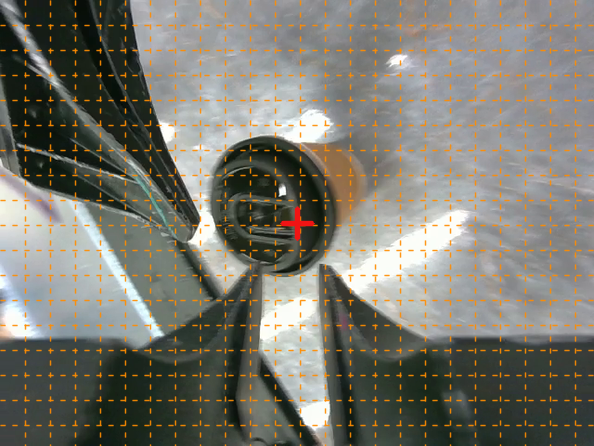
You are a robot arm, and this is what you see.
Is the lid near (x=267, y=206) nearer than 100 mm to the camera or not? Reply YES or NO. NO
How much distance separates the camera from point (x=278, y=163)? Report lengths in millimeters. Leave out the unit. 203
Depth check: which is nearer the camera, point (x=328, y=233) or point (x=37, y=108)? point (x=37, y=108)
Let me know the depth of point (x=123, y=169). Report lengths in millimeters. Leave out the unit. 161
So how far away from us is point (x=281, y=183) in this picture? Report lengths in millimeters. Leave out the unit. 201
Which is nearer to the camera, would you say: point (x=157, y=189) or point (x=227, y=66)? point (x=157, y=189)
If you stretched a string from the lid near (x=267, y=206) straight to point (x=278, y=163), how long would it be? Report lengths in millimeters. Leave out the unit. 27
